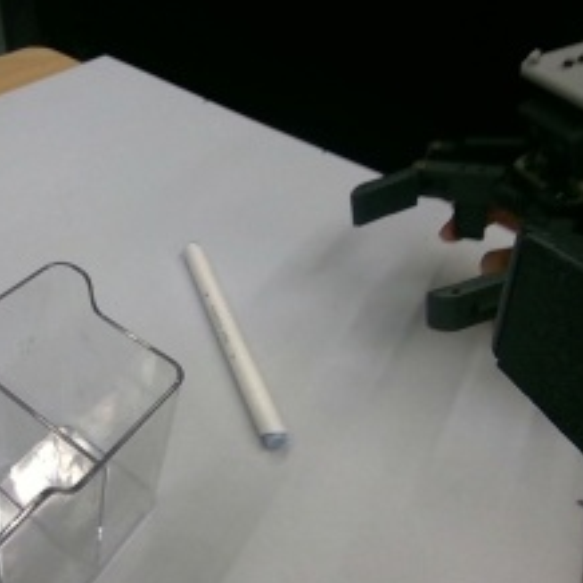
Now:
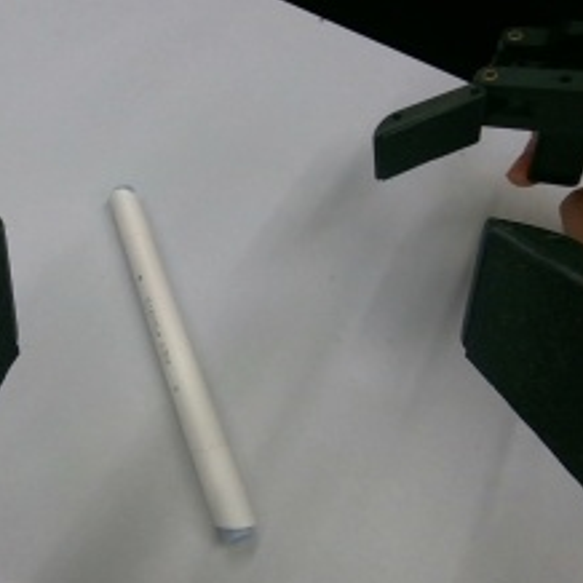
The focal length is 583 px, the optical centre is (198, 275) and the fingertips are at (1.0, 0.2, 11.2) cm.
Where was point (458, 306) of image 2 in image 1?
[418, 323]
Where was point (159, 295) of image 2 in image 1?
[220, 304]
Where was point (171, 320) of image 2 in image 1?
[228, 318]
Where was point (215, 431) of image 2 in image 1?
[259, 380]
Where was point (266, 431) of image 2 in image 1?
[288, 393]
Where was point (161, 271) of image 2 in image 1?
[220, 292]
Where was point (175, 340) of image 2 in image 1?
[231, 329]
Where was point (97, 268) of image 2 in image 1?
[175, 292]
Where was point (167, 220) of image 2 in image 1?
[220, 265]
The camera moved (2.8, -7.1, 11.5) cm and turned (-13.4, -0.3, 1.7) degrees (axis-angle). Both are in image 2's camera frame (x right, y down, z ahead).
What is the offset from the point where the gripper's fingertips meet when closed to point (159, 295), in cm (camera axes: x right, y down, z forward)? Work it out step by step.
Same point in image 1: (220, 304)
Lens distortion: small
Without the rotation = (220, 304) rotated by (13.4, 0.3, -1.7) degrees = (222, 166)
Shift in y = 166 - 295 = -129 px
Pixels from centre = 166 - 275 = -109 px
Depth = (focal length × move down - pixels from centre × move ahead) / shift = (583 × (-7.1) - (-109) × 11.5) / (-129) = (-4139.3 - (-1253.5)) / (-129) = -2885.8 / (-129) = 22.4 cm
Right of the camera = (x - centre x) × depth / focal length = (159 - 198) × 22.4 / 583 = -1.5 cm
Down from the camera = (y - centre y) × depth / focal length = (295 - 275) × 22.4 / 583 = 0.8 cm
Offset = (right, down, depth) - fingertips = (-1.5, 0.8, 22.4) - (1.0, 0.2, 11.2) = (-2.5, 0.6, 11.2) cm
Is that point where the fingertips would close? no
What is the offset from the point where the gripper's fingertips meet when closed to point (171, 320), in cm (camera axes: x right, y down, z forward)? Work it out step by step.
Same point in image 1: (228, 318)
Lens distortion: small
Without the rotation = (228, 318) rotated by (13.4, 0.3, -1.7) degrees = (231, 180)
Shift in y = 180 - 320 = -140 px
Pixels from centre = 180 - 275 = -95 px
Depth = (focal length × move down - pixels from centre × move ahead) / shift = (583 × (-7.1) - (-95) × 11.5) / (-140) = (-4139.3 - (-1092.5)) / (-140) = -3046.8 / (-140) = 21.8 cm
Right of the camera = (x - centre x) × depth / focal length = (171 - 198) × 21.8 / 583 = -1.0 cm
Down from the camera = (y - centre y) × depth / focal length = (320 - 275) × 21.8 / 583 = 1.7 cm
Offset = (right, down, depth) - fingertips = (-1.0, 1.7, 21.8) - (1.0, 0.2, 11.2) = (-2.0, 1.5, 10.6) cm
Is that point where the fingertips would close? no
